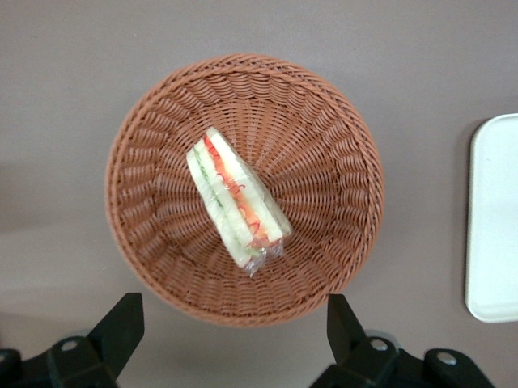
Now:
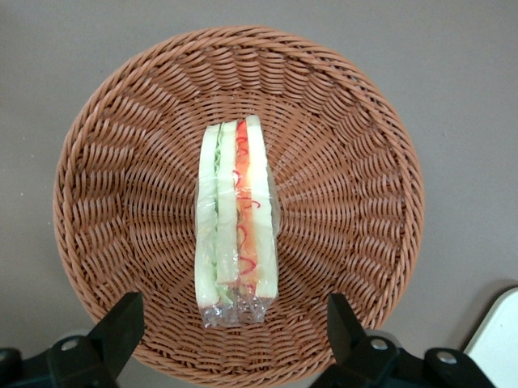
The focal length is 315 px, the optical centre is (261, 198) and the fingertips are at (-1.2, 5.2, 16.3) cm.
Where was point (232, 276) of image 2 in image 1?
[248, 238]
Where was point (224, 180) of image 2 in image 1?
[214, 184]
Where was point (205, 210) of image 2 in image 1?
[213, 210]
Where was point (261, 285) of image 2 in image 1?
[269, 234]
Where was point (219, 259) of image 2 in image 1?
[237, 233]
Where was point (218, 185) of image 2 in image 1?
[213, 189]
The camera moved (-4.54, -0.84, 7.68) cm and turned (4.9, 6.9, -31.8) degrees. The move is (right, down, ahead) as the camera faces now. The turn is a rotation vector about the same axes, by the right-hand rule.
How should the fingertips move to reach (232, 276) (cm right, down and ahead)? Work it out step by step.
In image 1: (248, 238)
Lens distortion: small
Without the rotation = (248, 238) rotated by (-4.9, -6.9, 31.8) degrees = (184, 241)
Shift in x = 184 - 232 = -48 px
Pixels from centre = 184 - 261 = -77 px
Depth = (focal length * move right - pixels from centre * move ahead) / shift = (315 * (-4.54) - (-77) * 7.68) / (-48) = (-1430.1 - (-591.36)) / (-48) = -838.74 / (-48) = 17.5 cm
Right of the camera = (x - centre x) * depth / focal length = (232 - 261) * 17.5 / 315 = -1.6 cm
Down from the camera = (y - centre y) * depth / focal length = (276 - 198) * 17.5 / 315 = 4.3 cm
From the fingertips = (right, down, depth) - fingertips = (-1.6, 4.3, 17.5) - (-1.2, 5.2, 16.3) = (-0.4, -0.9, 1.2) cm
Between the fingers? maybe
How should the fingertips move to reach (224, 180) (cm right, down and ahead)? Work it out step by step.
In image 1: (214, 184)
Lens distortion: small
Without the rotation = (214, 184) rotated by (-4.9, -6.9, 31.8) degrees = (184, 176)
Shift in x = 184 - 224 = -40 px
Pixels from centre = 184 - 261 = -77 px
Depth = (focal length * move right - pixels from centre * move ahead) / shift = (315 * (-4.54) - (-77) * 7.68) / (-40) = (-1430.1 - (-591.36)) / (-40) = -838.74 / (-40) = 21.0 cm
Right of the camera = (x - centre x) * depth / focal length = (224 - 261) * 21.0 / 315 = -2.5 cm
Down from the camera = (y - centre y) * depth / focal length = (180 - 198) * 21.0 / 315 = -1.2 cm
From the fingertips = (right, down, depth) - fingertips = (-2.5, -1.2, 21.0) - (-1.2, 5.2, 16.3) = (-1.3, -6.4, 4.7) cm
Between the fingers? no
